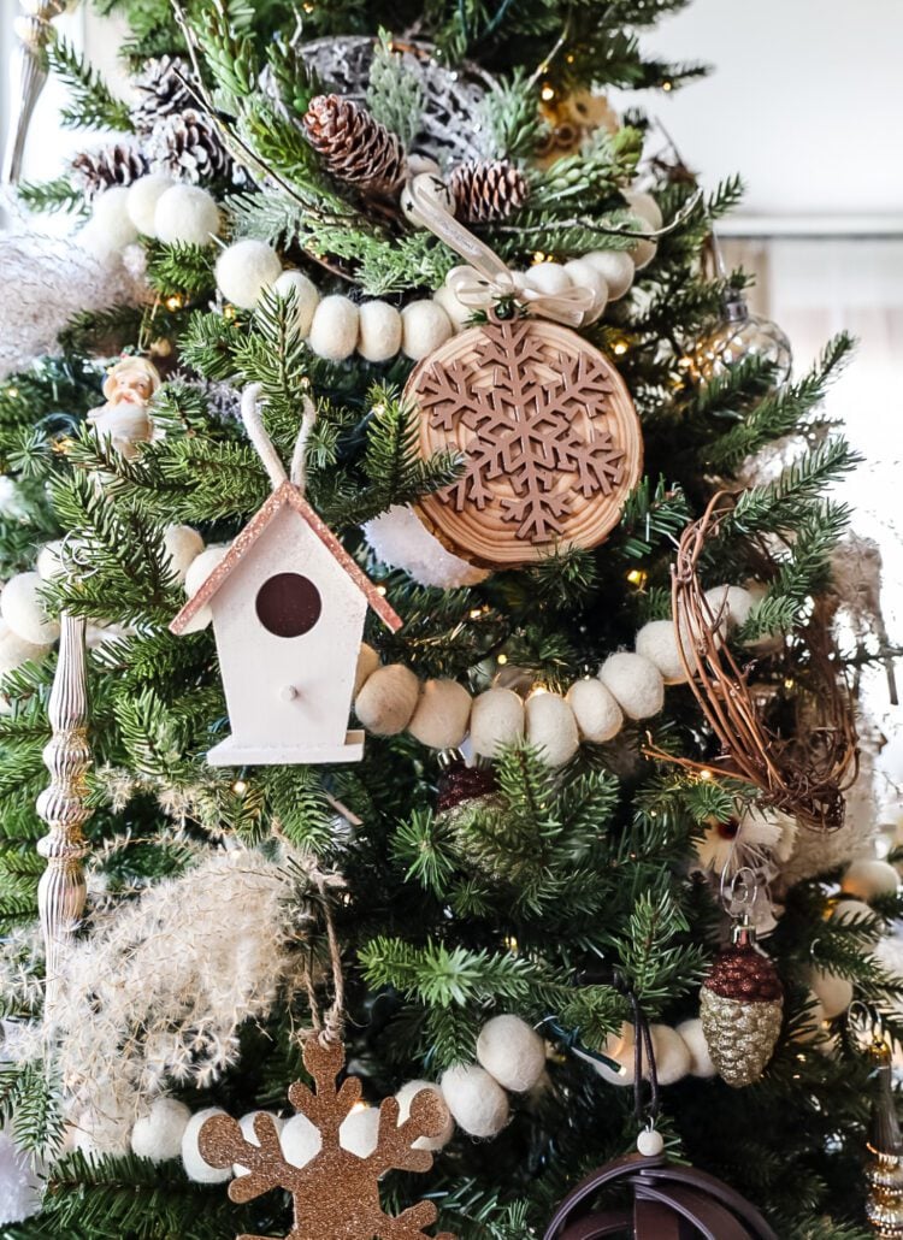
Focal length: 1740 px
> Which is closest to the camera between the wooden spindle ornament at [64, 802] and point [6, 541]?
the wooden spindle ornament at [64, 802]
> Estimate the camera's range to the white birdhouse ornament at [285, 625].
67.2 cm
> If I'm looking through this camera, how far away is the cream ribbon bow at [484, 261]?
74.4 cm
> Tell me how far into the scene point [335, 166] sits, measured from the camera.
74.5 cm
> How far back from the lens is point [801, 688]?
80.8 cm
